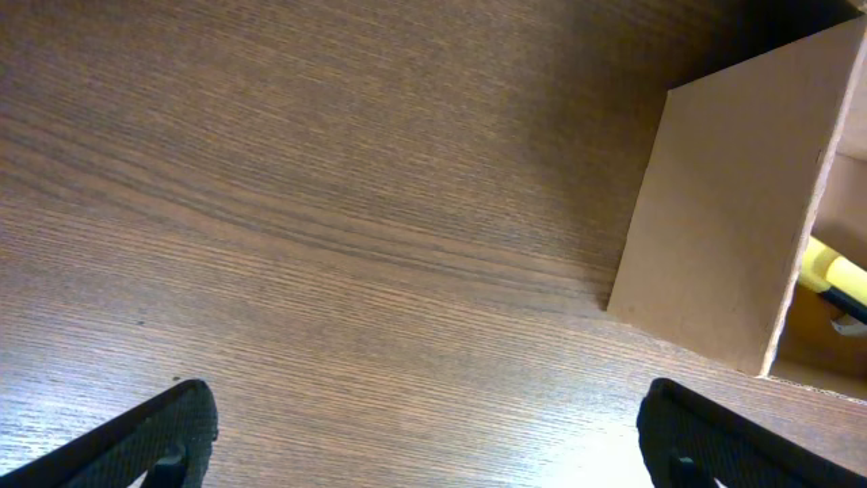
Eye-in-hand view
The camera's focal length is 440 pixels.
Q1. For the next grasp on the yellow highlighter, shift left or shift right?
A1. Right.

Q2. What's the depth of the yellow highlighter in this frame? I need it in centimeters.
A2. About 24.7 centimeters.

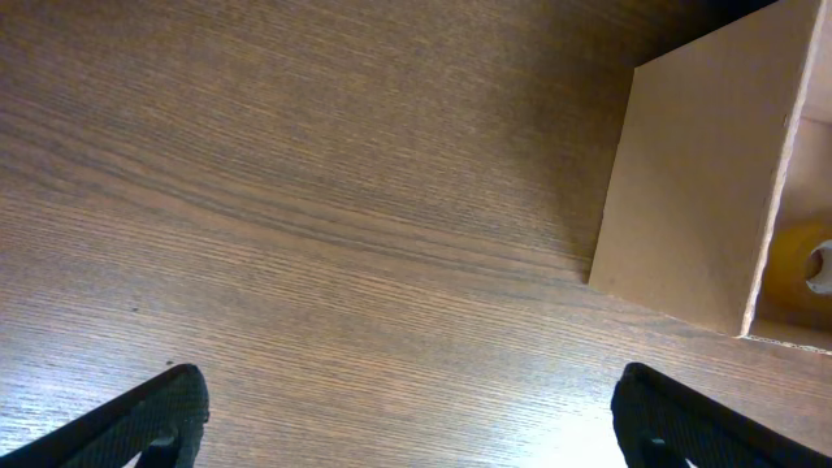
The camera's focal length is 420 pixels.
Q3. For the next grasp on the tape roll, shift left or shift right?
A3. Right.

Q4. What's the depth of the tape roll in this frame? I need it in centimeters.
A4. About 26.5 centimeters.

